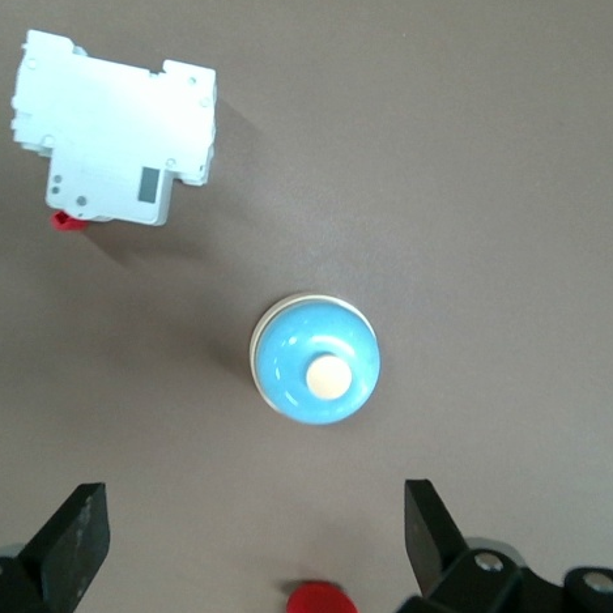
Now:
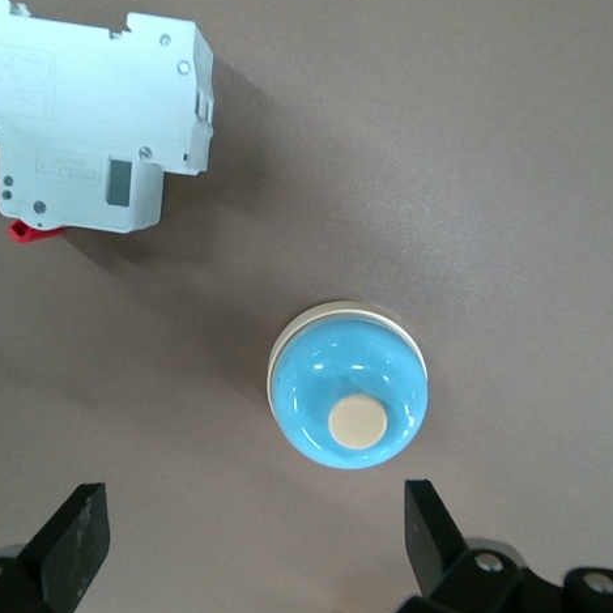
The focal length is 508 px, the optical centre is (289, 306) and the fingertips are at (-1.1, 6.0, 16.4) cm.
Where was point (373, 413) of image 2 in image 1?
[341, 371]
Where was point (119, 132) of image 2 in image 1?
[151, 146]
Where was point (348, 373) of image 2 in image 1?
[321, 341]
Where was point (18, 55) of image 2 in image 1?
[76, 83]
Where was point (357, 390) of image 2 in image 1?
[328, 353]
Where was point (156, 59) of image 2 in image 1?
[184, 94]
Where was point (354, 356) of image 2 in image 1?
[324, 329]
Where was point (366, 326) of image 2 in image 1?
[333, 307]
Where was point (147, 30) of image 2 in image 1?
[178, 73]
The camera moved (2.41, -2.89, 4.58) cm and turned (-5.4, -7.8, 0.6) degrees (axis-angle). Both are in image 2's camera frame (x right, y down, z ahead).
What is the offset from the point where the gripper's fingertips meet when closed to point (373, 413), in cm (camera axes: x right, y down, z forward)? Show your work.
Same point in image 1: (341, 371)
Lens distortion: small
With the camera's turn undone = (341, 371) rotated by (5.4, 7.8, -0.6) degrees = (412, 323)
Shift in y = 323 − 413 = -90 px
Pixels from centre = 323 − 306 = 17 px
Depth = (focal length × move down − pixels from centre × move ahead) / shift = (508 × (-2.89) − 17 × 4.58) / (-90) = (-1468.12 − 77.86) / (-90) = -1545.98 / (-90) = 17.2 cm
Right of the camera = (x − centre x) × depth / focal length = (373 − 289) × 17.2 / 508 = 2.8 cm
Down from the camera = (y − centre y) × depth / focal length = (413 − 306) × 17.2 / 508 = 3.6 cm
From the fingertips = (right, down, depth) − fingertips = (2.8, 3.6, 17.2) − (-1.1, 6.0, 16.4) = (3.9, -2.4, 0.8) cm
Between the fingers? no
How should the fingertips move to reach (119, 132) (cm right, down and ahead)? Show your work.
Same point in image 1: (151, 146)
Lens distortion: small
With the camera's turn undone = (151, 146) rotated by (5.4, 7.8, -0.6) degrees = (218, 98)
Shift in x = 218 − 119 = 99 px
Pixels from centre = 218 − 289 = -71 px
Depth = (focal length × move right − pixels from centre × move ahead) / shift = (508 × 2.41 − (-71) × 4.58) / 99 = (1224.28 − (-325.18)) / 99 = 1549.46 / 99 = 15.7 cm
Right of the camera = (x − centre x) × depth / focal length = (119 − 289) × 15.7 / 508 = -5.3 cm
Down from the camera = (y − centre y) × depth / focal length = (132 − 306) × 15.7 / 508 = -5.4 cm
From the fingertips = (right, down, depth) − fingertips = (-5.3, -5.4, 15.7) − (-1.1, 6.0, 16.4) = (-4.2, -11.4, -0.7) cm
Between the fingers? no
